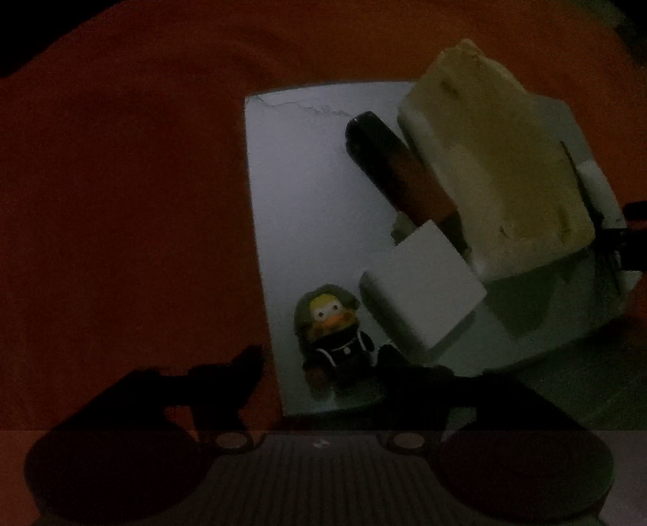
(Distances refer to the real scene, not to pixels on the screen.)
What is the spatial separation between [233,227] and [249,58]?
18.4cm

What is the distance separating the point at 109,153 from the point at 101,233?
0.281 ft

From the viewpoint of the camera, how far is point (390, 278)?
0.165 m

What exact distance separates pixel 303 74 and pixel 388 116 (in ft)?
0.335

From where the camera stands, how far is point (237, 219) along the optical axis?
213mm

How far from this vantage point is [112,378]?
19.3 cm

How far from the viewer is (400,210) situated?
0.635ft

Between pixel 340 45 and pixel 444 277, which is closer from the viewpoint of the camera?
pixel 444 277

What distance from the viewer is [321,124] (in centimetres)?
20.6

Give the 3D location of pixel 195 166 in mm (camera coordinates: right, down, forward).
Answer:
(-109, -87, 220)

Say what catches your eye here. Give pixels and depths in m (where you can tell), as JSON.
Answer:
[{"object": "dark tube", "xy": [396, 170], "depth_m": 0.181}, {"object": "white paper sheet", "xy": [307, 194]}, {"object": "white box", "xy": [421, 295], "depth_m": 0.163}, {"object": "duck figurine", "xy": [330, 324]}, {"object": "cream tissue pack", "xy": [497, 154]}]

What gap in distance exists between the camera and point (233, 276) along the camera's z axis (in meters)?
0.208

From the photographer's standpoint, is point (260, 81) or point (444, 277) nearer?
point (444, 277)

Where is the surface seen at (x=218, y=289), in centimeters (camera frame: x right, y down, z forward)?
(-7.8, 1.2, 20.7)

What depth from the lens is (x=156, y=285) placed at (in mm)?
206

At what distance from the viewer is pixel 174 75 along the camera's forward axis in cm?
23.4

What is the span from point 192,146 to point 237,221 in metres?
0.086
